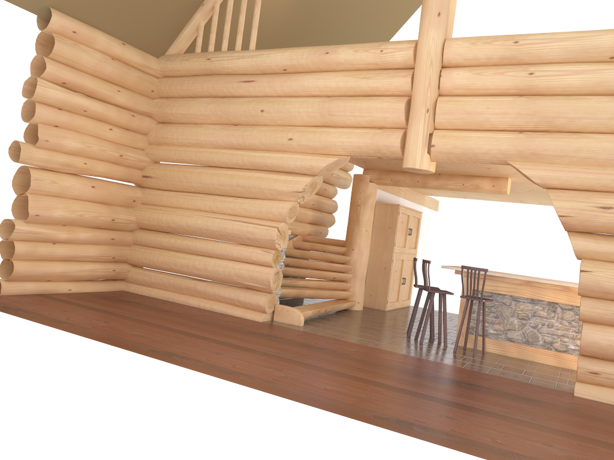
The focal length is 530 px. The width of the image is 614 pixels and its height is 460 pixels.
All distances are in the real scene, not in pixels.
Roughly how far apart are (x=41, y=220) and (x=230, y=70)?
3971 millimetres

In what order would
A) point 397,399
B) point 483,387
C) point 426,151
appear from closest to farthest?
point 397,399
point 483,387
point 426,151

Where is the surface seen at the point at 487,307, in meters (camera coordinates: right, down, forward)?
(2.91, 1.25, 8.57)

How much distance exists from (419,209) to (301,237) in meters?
4.78

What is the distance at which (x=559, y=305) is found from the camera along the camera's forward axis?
8056mm

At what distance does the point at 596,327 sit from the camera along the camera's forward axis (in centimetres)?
635

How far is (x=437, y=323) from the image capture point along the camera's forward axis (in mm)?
10904

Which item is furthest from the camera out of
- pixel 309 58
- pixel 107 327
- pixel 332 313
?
pixel 332 313

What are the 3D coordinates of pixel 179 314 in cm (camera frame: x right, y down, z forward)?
(-196, 131, 818)

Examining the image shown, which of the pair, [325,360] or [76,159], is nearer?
[325,360]

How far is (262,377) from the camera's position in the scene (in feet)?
17.6

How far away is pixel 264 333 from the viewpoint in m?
7.61

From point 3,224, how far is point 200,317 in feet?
10.8

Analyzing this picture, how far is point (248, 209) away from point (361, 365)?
356 centimetres

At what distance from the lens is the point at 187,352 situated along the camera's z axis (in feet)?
19.6

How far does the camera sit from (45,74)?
314 inches

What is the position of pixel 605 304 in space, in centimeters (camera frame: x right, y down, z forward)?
(354, 89, 632)

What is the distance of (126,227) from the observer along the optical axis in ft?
32.0

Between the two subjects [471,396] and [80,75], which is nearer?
[471,396]

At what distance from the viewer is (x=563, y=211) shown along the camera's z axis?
21.3 feet

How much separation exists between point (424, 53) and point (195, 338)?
4.95 m

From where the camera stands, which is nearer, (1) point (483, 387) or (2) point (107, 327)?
(1) point (483, 387)

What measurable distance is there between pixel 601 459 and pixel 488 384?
205cm
